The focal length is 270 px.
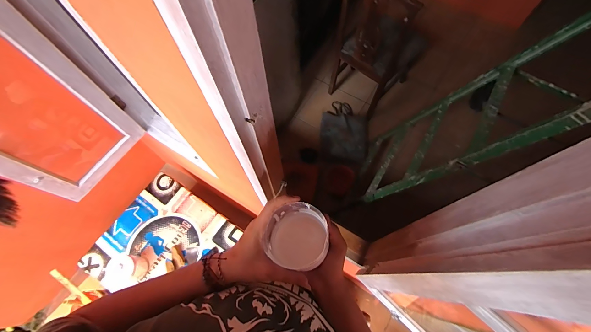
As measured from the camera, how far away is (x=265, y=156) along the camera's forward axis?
669 mm

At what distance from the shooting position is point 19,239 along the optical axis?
52.64 inches

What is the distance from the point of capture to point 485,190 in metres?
0.384

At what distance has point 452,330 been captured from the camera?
1.597m

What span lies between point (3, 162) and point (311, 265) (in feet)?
3.356

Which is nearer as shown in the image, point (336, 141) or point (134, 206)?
point (134, 206)

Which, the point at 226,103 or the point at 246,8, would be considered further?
the point at 226,103

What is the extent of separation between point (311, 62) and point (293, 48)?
0.676 m

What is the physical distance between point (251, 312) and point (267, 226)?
107 mm

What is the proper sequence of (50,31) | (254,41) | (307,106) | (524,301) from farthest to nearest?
(307,106), (50,31), (254,41), (524,301)

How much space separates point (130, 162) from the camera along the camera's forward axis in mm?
1831

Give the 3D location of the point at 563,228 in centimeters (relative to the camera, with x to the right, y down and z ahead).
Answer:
(23.0, 5.4, 23.2)

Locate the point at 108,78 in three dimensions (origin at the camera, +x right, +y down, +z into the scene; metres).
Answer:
(-0.705, -0.329, 1.018)

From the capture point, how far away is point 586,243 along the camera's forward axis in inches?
7.88

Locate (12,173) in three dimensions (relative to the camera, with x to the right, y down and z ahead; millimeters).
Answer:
(-901, 24, 861)

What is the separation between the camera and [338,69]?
1.989 metres

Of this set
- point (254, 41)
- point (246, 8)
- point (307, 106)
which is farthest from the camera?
point (307, 106)

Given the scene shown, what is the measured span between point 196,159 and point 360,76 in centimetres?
153.2

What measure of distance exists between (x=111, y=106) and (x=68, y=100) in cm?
116.1

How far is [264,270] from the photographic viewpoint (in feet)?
1.214

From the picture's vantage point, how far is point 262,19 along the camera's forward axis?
1207 mm

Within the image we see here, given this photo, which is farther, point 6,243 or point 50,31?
point 6,243

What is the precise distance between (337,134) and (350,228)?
25.64 inches
